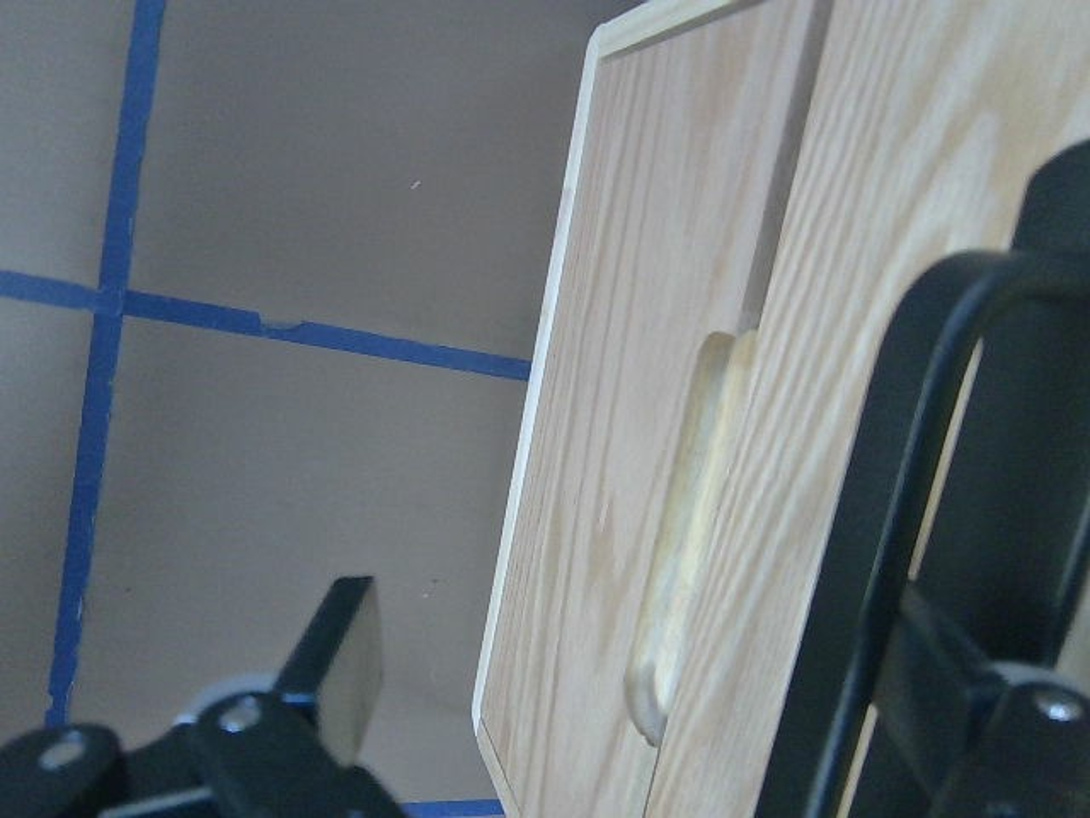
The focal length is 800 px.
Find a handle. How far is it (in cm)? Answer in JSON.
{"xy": [717, 392], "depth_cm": 22.4}
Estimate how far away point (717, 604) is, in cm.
21.4
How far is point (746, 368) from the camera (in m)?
0.212
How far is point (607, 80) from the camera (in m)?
0.321
